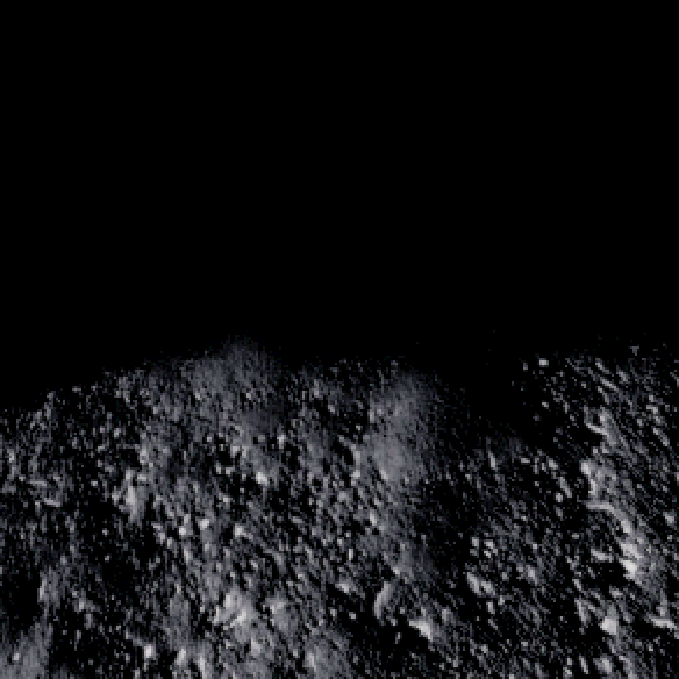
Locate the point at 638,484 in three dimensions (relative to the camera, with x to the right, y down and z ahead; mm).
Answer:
(1536, 755, 3936)

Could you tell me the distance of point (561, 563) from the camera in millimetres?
3787

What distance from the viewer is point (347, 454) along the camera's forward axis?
4506 mm

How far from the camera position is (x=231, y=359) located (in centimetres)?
520

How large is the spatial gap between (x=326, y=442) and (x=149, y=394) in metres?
1.44

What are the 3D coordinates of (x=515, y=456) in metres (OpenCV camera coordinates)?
(0.97, 0.66, 4.21)

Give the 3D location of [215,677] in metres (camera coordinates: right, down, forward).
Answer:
(-0.65, 1.76, 3.84)

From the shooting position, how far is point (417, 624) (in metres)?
3.78

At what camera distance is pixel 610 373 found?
438 centimetres

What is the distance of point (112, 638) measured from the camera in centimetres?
410

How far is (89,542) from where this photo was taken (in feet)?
14.8

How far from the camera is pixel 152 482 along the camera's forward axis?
470 cm

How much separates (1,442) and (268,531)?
2399 millimetres

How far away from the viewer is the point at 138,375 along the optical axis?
212 inches
